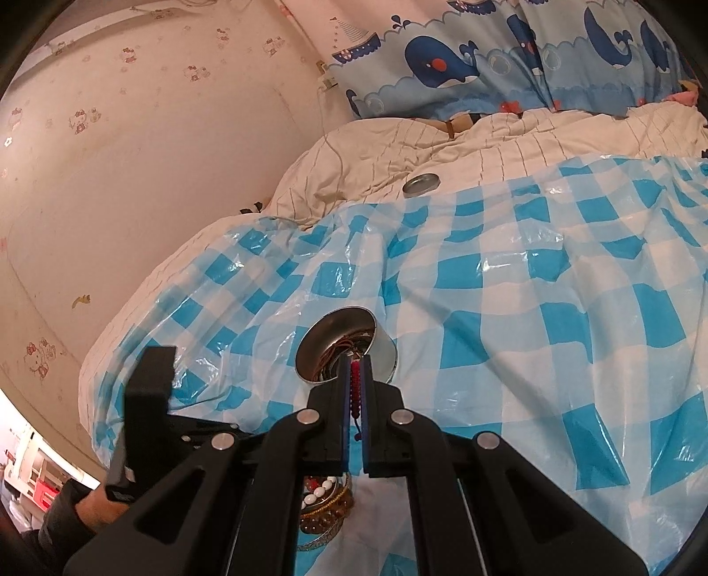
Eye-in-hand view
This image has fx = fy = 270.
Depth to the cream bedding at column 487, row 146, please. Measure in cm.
61.1cm
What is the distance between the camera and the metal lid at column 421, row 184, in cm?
63.9cm
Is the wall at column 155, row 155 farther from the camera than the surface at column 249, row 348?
Yes
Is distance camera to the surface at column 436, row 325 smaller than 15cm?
No
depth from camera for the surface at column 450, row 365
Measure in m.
0.225m
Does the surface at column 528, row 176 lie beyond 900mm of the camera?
No
